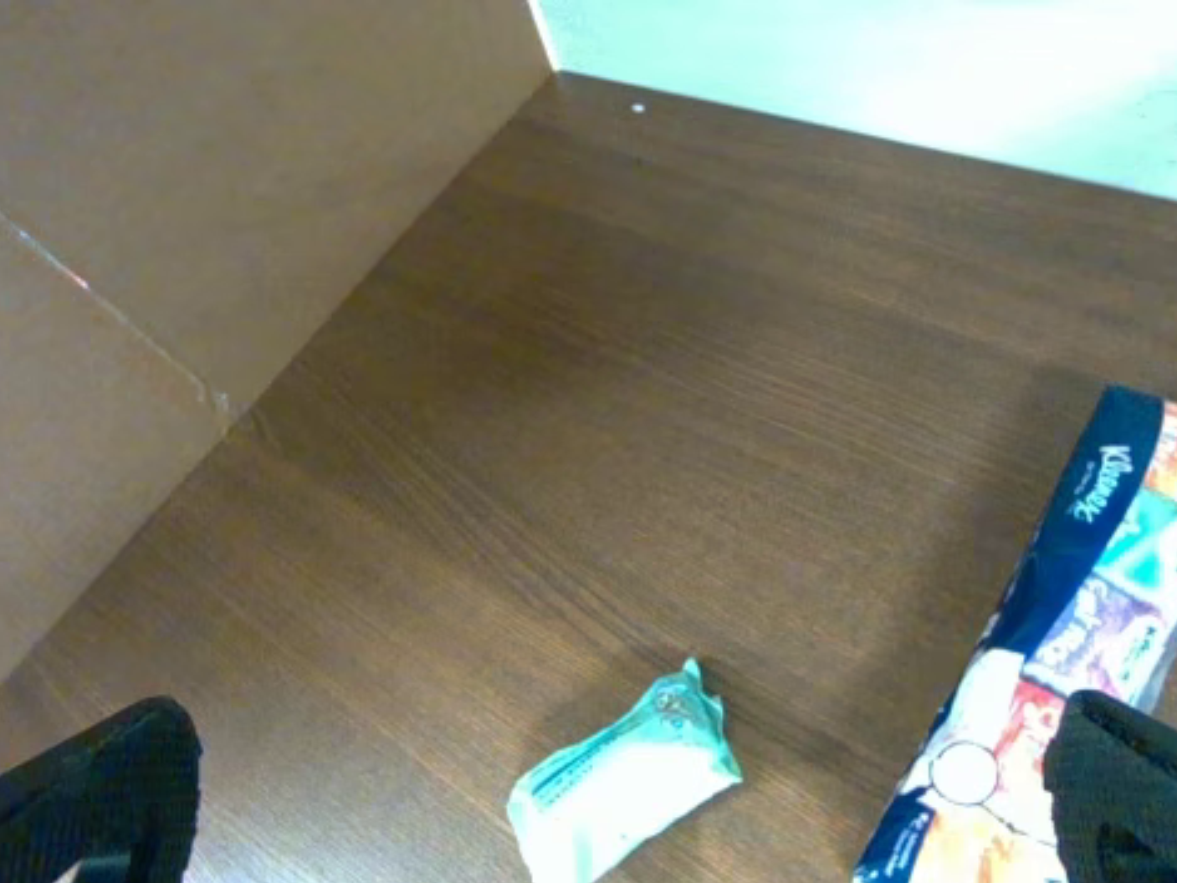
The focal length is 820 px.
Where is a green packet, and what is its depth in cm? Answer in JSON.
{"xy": [616, 786], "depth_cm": 37.2}
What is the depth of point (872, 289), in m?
0.533
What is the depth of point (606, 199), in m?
0.639
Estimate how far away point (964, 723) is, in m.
0.336
